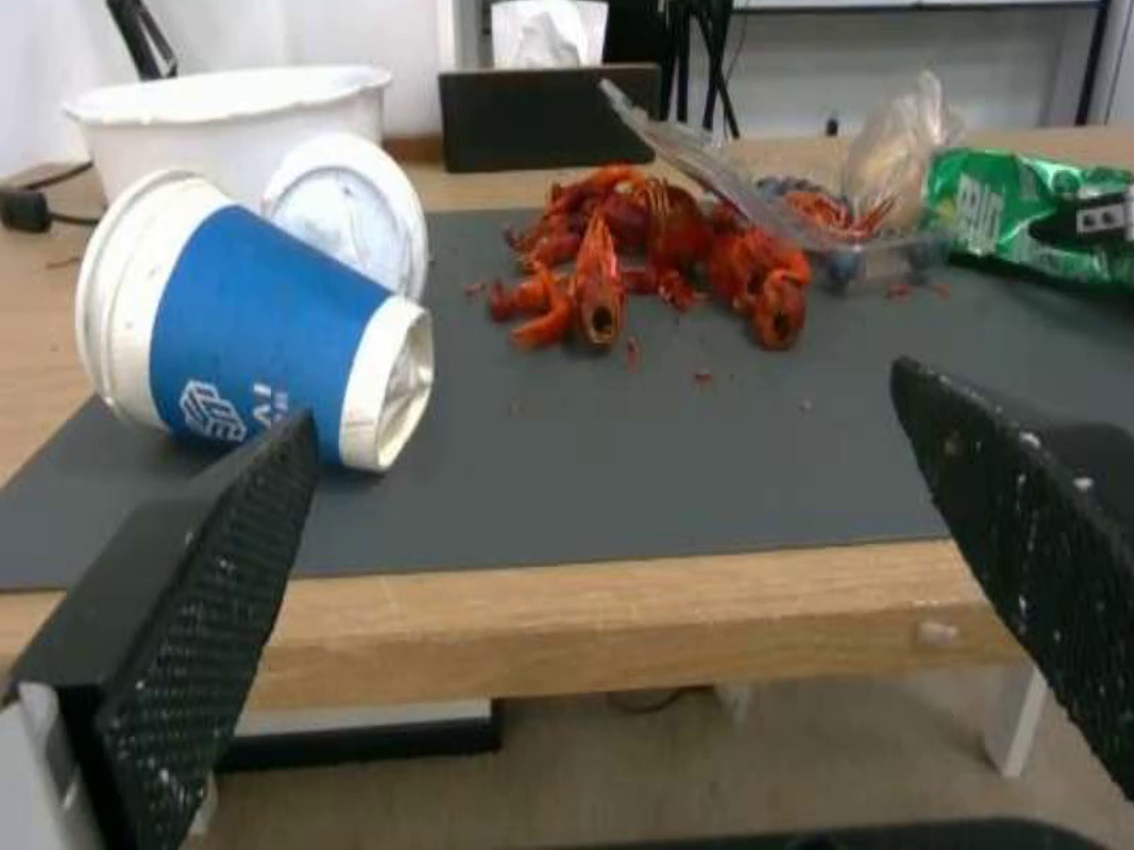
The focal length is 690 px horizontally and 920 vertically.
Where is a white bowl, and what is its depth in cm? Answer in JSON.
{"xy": [228, 125], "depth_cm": 42.1}
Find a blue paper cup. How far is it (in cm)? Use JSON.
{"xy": [219, 327], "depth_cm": 26.9}
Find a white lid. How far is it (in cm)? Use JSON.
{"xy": [342, 196], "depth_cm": 33.9}
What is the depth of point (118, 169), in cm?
44.0
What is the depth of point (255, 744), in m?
1.103
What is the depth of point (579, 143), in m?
0.726
